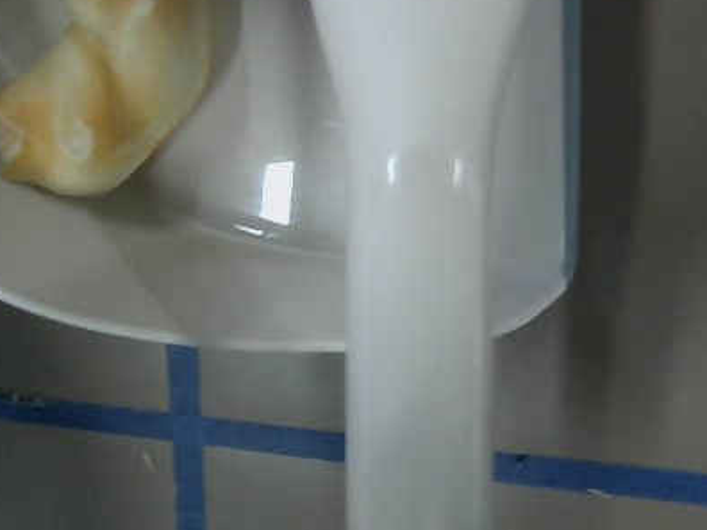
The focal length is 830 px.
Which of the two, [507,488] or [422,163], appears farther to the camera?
[507,488]

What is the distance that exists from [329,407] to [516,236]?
0.07 meters

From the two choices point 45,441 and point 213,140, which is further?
point 45,441

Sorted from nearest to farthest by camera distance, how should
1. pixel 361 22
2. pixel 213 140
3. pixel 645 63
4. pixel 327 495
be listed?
1. pixel 361 22
2. pixel 645 63
3. pixel 213 140
4. pixel 327 495

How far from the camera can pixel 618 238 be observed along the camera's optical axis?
207mm

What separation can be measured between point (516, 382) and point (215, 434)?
0.09 meters

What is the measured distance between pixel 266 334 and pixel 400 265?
75 millimetres

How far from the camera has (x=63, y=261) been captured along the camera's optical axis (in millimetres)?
206

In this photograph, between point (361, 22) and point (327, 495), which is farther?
point (327, 495)

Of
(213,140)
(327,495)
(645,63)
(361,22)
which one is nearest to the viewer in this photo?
(361,22)

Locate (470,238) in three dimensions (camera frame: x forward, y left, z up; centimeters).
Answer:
(12.9, -1.8, 0.4)

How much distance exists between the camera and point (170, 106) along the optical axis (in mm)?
205

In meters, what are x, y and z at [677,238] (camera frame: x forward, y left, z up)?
(0.204, -0.079, 0.007)

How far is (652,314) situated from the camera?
0.21 metres

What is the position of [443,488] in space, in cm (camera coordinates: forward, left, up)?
(12.9, -1.4, -3.5)

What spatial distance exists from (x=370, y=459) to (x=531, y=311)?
3.82 inches

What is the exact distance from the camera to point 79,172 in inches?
8.18

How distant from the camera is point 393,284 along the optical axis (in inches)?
5.04

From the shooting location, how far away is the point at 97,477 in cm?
26.1

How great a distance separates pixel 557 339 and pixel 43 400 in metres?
0.16

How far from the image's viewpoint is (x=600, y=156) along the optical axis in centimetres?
20.2

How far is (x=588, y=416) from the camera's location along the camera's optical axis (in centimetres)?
22.2
